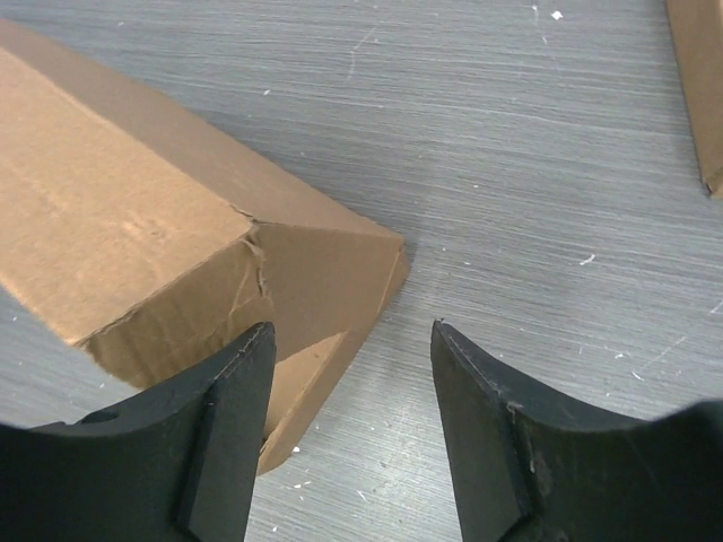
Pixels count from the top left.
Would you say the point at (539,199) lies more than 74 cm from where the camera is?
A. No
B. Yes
A.
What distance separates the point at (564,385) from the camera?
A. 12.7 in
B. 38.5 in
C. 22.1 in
A.
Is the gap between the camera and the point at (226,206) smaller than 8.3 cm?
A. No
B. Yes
A.
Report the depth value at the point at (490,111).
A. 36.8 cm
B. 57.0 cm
A.
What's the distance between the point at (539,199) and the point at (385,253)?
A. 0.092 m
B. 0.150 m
B.
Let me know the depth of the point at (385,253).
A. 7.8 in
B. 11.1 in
B.
